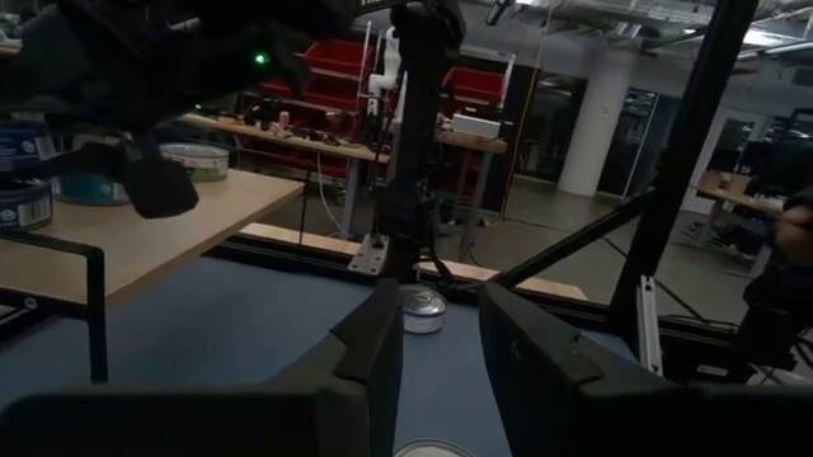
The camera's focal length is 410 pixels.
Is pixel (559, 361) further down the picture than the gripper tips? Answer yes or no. yes
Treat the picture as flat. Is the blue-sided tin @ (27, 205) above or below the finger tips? above
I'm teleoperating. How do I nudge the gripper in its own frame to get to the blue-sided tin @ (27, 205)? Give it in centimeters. left: 29.7cm, down: 2.9cm, forward: 19.6cm
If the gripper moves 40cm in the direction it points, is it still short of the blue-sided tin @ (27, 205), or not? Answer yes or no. no
